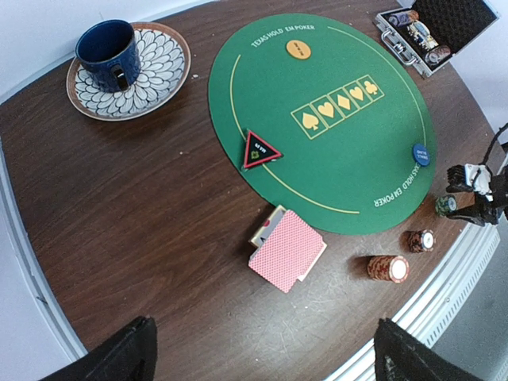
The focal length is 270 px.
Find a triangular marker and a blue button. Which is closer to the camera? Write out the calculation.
Triangular marker: at (259, 152), depth ≈ 38.8 cm
Blue button: at (421, 154), depth ≈ 47.2 cm
Compare the depths: 38.8 < 47.2
Answer: triangular marker
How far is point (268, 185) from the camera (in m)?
0.390
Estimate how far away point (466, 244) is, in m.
0.465
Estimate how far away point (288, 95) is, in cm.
43.3
